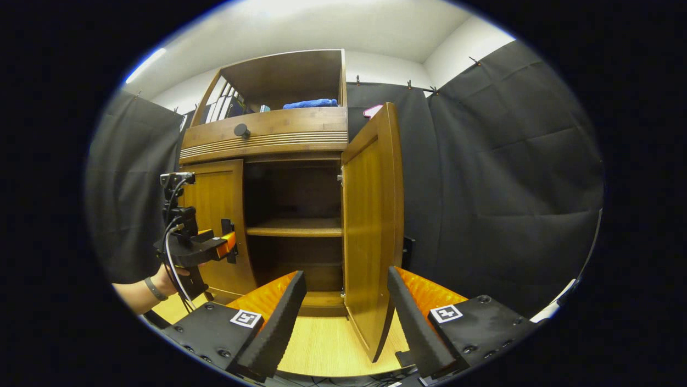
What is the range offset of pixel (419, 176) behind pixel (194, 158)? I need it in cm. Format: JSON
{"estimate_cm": 59.8}
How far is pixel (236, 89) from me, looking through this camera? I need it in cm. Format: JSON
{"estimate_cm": 65.4}
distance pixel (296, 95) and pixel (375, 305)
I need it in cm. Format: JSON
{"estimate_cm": 106.5}
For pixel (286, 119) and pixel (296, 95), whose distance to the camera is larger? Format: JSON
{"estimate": "pixel (296, 95)"}
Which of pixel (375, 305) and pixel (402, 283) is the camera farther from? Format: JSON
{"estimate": "pixel (375, 305)"}
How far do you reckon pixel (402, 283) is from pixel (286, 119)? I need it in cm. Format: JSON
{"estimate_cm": 51.6}
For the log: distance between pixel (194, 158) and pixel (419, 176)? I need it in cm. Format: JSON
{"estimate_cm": 113.4}
